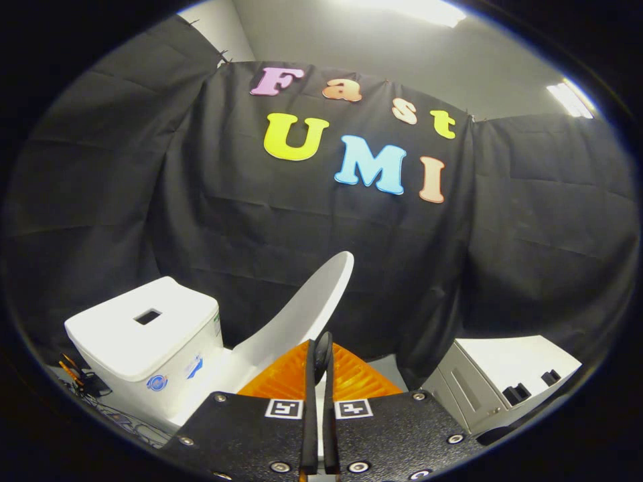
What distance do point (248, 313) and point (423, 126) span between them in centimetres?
154.5

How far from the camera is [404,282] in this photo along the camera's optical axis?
1.066m

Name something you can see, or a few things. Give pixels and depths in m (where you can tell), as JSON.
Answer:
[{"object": "white toilet lid", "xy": [305, 302]}, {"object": "white toilet tank", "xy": [147, 335], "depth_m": 0.240}]

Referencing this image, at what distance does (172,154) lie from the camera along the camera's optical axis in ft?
2.692

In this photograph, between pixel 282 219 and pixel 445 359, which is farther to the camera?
pixel 282 219

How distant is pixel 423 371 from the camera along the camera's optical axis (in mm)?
1038

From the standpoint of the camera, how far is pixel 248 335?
980mm

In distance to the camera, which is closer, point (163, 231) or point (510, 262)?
point (510, 262)

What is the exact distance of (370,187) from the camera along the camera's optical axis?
101.1cm

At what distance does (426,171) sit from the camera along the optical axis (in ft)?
3.401

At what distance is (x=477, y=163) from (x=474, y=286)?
0.844m

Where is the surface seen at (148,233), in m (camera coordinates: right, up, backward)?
(-0.829, 0.054, -0.814)

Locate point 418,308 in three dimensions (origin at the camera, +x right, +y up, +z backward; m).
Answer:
(0.557, -0.440, -1.122)

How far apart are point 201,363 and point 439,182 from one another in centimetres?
131.5

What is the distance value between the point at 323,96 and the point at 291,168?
0.589 meters

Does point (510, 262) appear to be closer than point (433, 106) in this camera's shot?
Yes

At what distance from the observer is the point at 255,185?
37.63 inches

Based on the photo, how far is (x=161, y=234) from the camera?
2.786ft
